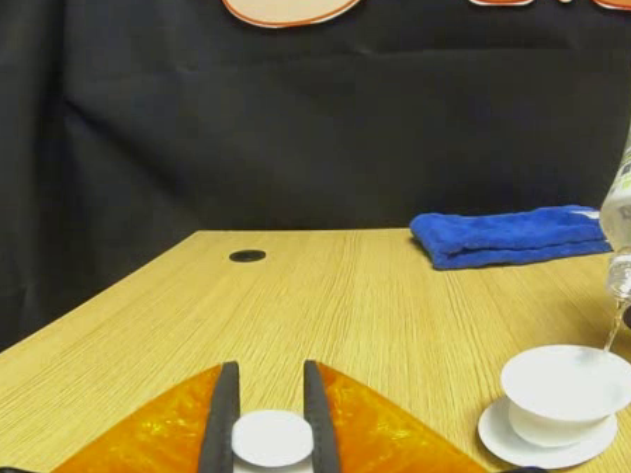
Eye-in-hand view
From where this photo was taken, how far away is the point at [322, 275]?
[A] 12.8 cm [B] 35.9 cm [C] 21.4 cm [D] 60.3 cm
D
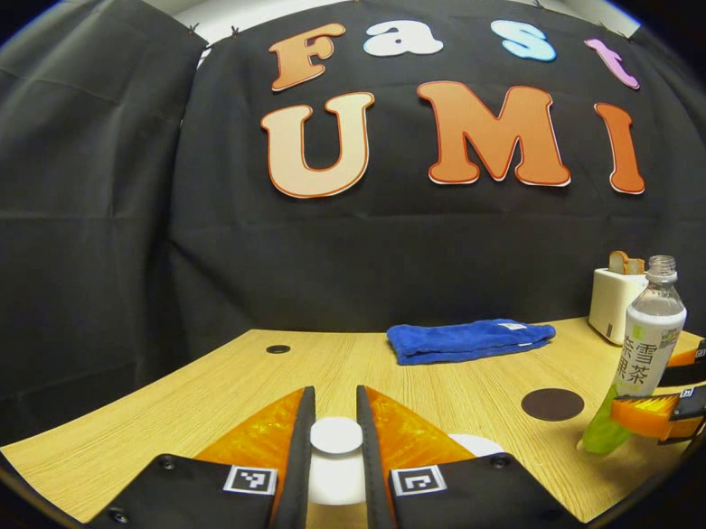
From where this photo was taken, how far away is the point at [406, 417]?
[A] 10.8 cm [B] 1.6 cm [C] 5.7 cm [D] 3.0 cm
A
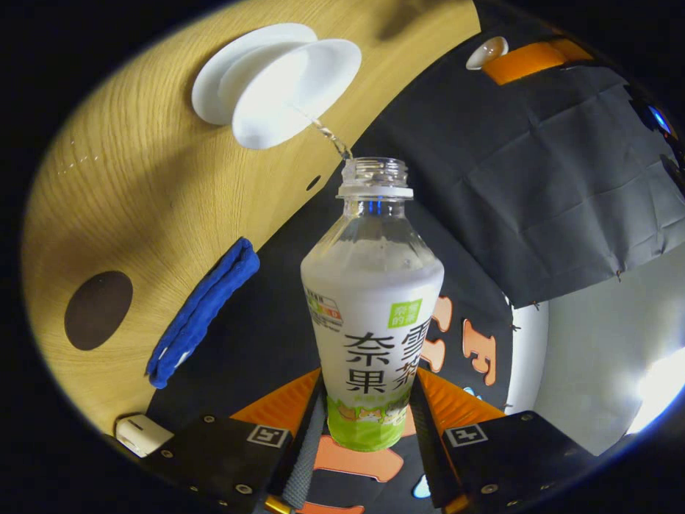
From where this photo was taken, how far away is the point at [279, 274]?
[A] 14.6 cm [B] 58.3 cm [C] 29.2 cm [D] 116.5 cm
B
